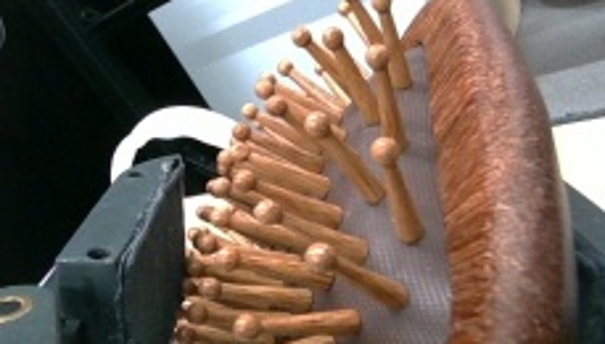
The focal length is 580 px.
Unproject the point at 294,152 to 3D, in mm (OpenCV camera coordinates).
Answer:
(-1, -4, 103)

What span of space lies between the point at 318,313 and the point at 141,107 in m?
1.436

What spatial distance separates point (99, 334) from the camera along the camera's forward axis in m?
0.075

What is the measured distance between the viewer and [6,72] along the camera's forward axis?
1341 millimetres

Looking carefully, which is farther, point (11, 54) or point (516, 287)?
point (11, 54)

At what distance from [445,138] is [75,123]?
1504 mm

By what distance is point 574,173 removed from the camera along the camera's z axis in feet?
1.028

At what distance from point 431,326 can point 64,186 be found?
148.9 centimetres

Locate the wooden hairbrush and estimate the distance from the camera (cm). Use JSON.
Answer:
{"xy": [492, 244], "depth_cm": 6.8}

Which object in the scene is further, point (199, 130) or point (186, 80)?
point (186, 80)

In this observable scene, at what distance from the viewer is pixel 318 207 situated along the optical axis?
0.095 meters

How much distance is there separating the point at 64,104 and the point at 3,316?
1488mm

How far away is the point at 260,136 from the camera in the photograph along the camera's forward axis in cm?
10.6

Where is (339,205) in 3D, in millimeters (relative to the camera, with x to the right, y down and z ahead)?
(6, 5, 96)

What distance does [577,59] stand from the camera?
4.768 ft

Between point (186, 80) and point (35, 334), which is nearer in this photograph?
point (35, 334)

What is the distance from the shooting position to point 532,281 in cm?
6.5

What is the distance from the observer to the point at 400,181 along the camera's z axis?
0.272 feet
